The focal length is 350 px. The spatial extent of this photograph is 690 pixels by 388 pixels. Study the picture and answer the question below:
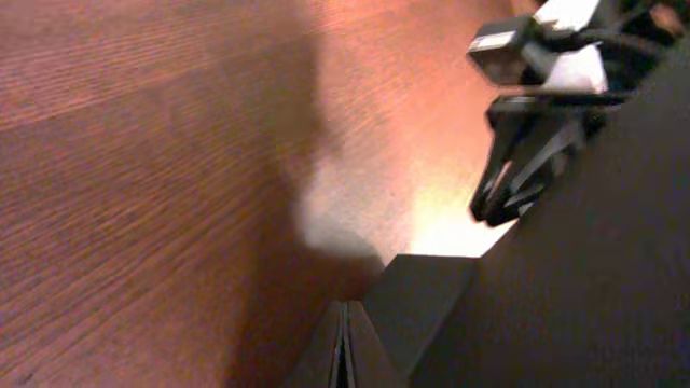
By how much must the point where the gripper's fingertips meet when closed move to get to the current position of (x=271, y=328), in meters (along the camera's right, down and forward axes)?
(-0.051, 0.059, 0.147)

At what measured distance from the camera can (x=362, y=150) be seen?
1.109 ft

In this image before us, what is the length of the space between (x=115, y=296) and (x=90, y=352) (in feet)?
0.09

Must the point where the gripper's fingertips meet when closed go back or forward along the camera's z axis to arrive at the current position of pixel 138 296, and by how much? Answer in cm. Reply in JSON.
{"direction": "forward", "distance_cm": 9.3}

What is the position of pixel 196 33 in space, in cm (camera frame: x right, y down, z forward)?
(-9.9, -10.7, 23.2)

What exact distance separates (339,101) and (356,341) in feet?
0.92

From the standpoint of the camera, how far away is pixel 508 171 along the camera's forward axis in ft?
0.76

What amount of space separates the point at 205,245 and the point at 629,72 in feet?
0.98

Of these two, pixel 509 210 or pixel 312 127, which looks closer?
pixel 509 210

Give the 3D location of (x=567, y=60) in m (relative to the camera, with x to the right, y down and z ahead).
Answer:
(0.145, -0.088, 0.227)

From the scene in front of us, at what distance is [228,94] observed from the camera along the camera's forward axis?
24.3 cm

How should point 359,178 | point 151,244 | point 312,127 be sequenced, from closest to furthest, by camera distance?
1. point 151,244
2. point 312,127
3. point 359,178

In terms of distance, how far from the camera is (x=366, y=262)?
12.60 inches

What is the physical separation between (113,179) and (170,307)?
7.8cm

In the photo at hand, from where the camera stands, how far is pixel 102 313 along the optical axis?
0.18 meters

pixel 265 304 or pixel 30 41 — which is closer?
pixel 30 41

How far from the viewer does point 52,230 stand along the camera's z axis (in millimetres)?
166

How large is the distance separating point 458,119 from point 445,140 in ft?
0.19

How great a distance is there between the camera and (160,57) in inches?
8.38

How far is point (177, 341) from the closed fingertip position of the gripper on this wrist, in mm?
149

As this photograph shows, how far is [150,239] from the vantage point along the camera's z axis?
0.20m

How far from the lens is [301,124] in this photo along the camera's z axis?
0.943ft

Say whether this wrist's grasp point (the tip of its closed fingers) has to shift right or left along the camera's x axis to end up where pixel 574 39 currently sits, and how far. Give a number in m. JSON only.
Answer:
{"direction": "right", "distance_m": 0.132}

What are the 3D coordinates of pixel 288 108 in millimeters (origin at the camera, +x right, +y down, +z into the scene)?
(-46, -69, 280)

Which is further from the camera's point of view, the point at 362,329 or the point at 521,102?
the point at 521,102

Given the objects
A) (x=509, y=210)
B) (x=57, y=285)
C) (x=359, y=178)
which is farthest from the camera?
(x=359, y=178)
